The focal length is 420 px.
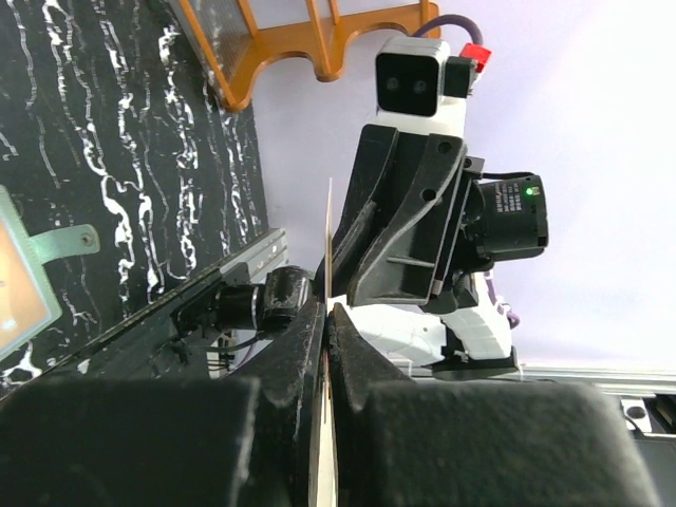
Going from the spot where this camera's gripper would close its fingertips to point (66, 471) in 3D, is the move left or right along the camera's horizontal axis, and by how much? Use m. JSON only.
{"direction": "left", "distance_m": 0.017}

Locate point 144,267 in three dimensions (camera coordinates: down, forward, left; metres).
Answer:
(0.011, 0.419, 0.189)

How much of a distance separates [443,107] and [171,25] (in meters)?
0.376

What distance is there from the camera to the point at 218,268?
1.871ft

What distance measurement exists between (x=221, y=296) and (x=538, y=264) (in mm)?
575

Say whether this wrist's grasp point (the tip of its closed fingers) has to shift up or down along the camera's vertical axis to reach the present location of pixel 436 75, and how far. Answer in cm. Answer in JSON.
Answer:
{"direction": "up", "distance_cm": 12.7}

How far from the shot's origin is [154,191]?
439 millimetres

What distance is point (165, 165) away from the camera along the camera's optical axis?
1.507ft

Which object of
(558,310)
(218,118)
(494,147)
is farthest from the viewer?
(558,310)

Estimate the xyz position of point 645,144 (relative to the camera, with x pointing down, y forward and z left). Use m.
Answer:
(-0.179, 0.650, -0.501)

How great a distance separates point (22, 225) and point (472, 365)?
1.685 feet

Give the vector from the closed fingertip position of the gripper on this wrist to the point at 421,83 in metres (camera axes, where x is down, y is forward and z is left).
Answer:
(-0.125, 0.105, -0.058)

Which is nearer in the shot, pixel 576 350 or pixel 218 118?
pixel 218 118

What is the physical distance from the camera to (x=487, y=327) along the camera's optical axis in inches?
18.84

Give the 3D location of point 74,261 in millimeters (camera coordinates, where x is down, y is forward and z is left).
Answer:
(4, 334, 209)

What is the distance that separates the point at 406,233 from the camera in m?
0.234

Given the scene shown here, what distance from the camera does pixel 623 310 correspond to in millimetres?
771

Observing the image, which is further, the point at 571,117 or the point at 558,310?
the point at 558,310

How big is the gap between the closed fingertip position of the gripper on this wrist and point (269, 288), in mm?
376

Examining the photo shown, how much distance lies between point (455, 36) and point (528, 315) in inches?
20.76

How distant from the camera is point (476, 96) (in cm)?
67.2

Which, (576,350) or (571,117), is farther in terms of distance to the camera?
(576,350)

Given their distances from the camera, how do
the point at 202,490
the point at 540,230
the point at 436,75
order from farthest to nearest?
the point at 540,230 → the point at 436,75 → the point at 202,490

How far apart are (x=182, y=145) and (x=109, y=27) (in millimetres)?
140

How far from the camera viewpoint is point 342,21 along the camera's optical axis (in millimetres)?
628

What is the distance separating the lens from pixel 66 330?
1.060ft

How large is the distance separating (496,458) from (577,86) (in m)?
0.761
